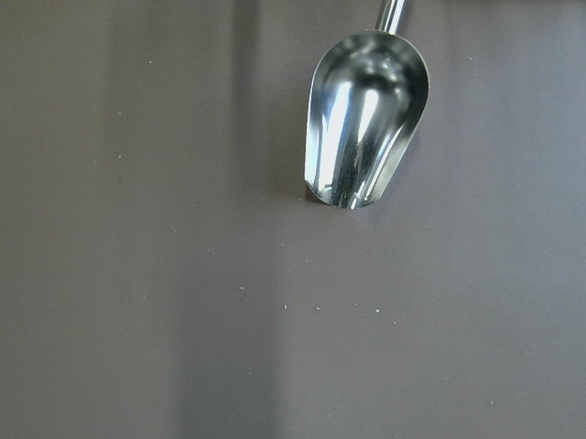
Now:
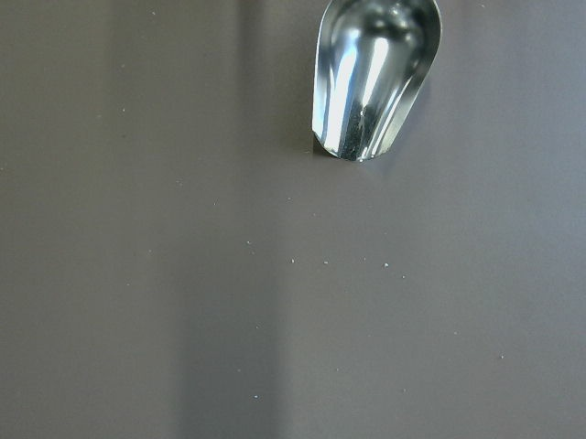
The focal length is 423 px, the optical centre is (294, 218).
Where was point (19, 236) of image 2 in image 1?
[14, 280]
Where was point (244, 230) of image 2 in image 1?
[238, 275]
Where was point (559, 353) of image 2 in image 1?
[549, 399]
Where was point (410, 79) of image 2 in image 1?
[400, 129]
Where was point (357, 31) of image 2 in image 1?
[348, 83]
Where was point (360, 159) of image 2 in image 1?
[351, 207]
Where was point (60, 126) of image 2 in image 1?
[57, 171]
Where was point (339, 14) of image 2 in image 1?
[331, 68]
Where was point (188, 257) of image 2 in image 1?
[182, 302]
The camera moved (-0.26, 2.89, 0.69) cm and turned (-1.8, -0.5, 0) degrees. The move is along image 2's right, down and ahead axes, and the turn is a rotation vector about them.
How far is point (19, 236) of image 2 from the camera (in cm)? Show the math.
Match in image 1: (14, 280)
Lens distortion: small
With the camera's turn undone = (14, 280) rotated by (1.8, 0.5, 0) degrees = (20, 266)
Disparity in y = 266 − 236 = 30 px
Pixels from centre = 266 − 218 = 48 px
Depth = (focal length × move down − pixels from centre × move ahead) ÷ disparity = (423 × 2.89 − 48 × 0.69) ÷ 30 = (1222.47 − 33.12) ÷ 30 = 1189.35 ÷ 30 = 39.6 cm
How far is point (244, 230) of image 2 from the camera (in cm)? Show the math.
Match in image 1: (238, 275)
Lens distortion: small
With the camera's turn undone = (238, 275) rotated by (1.8, 0.5, 0) degrees = (242, 261)
Disparity in y = 261 − 230 = 31 px
Pixels from centre = 261 − 218 = 43 px
Depth = (focal length × move down − pixels from centre × move ahead) ÷ disparity = (423 × 2.89 − 43 × 0.69) ÷ 31 = (1222.47 − 29.67) ÷ 31 = 1192.8 ÷ 31 = 38.5 cm
